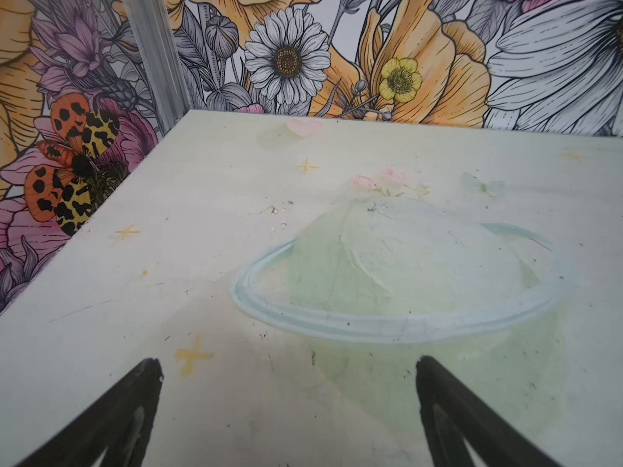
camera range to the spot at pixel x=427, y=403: 9.5 cm
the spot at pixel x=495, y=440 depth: 6.6 cm
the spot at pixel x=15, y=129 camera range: 21.1 cm
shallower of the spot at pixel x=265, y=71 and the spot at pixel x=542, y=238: The spot at pixel x=542, y=238
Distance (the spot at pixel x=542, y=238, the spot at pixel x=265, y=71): 39.6 cm
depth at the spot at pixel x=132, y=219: 24.1 cm
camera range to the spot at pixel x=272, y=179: 29.2 cm
